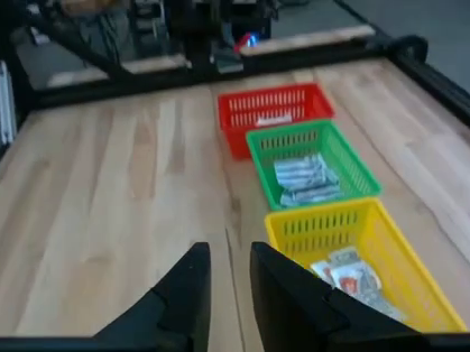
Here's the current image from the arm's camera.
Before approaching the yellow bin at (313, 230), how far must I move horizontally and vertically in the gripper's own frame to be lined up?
right: 10 centimeters, down: 10 centimeters
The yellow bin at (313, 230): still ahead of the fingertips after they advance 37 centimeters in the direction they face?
nope
